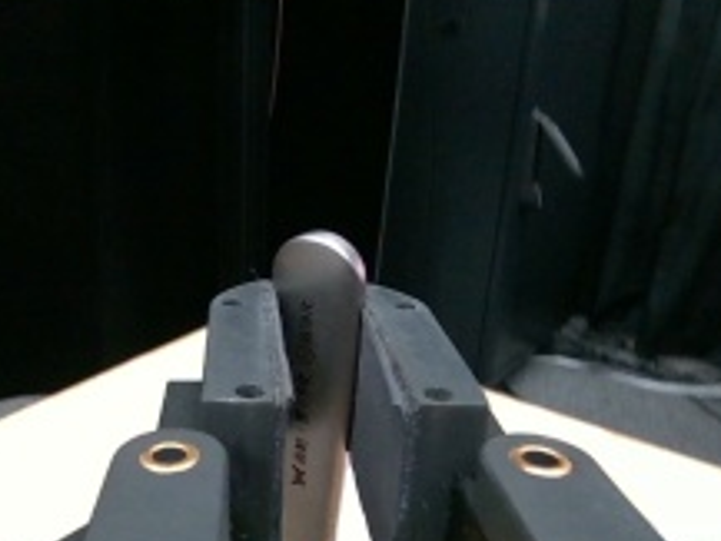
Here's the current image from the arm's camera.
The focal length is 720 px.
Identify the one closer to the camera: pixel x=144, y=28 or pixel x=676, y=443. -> pixel x=144, y=28
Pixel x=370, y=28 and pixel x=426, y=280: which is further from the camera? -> pixel x=426, y=280
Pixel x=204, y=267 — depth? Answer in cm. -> 163
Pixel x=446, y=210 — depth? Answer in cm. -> 156
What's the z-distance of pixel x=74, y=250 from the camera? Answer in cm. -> 141
